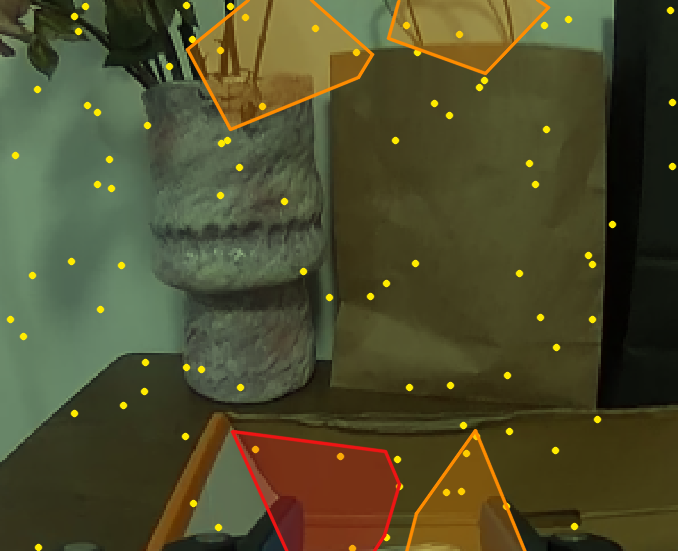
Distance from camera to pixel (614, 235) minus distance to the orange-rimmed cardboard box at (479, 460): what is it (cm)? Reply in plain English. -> The distance from the camera to pixel (614, 235) exceeds that to the orange-rimmed cardboard box at (479, 460) by 10.9 centimeters.
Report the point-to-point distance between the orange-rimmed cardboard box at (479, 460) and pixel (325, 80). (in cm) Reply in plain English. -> The straight-line distance between the orange-rimmed cardboard box at (479, 460) and pixel (325, 80) is 33.4 centimeters.
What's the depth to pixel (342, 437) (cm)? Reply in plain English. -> From the viewpoint of this photo, pixel (342, 437) is 30.0 centimeters away.
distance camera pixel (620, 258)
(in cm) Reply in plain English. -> The estimated depth of pixel (620, 258) from the camera is 39.5 centimeters.
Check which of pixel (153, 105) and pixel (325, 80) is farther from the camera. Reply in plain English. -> Depth comparison of pixel (153, 105) and pixel (325, 80): the farther is pixel (325, 80).
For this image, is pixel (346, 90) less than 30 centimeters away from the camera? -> No
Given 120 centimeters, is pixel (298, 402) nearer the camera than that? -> Yes
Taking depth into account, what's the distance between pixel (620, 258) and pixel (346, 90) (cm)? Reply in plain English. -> The actual distance between pixel (620, 258) and pixel (346, 90) is close to 24.1 centimeters.
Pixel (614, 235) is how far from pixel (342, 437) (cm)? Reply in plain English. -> The vector from pixel (342, 437) to pixel (614, 235) has a length of 25.3 centimeters.
